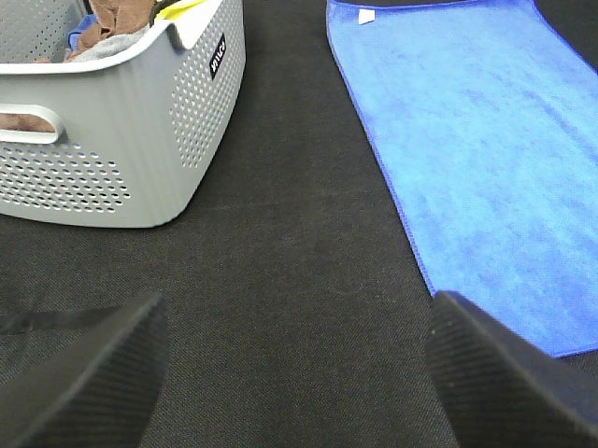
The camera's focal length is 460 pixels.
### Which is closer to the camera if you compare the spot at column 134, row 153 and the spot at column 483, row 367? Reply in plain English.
That's the spot at column 483, row 367.

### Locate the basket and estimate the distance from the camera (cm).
column 112, row 120, 34.0 cm

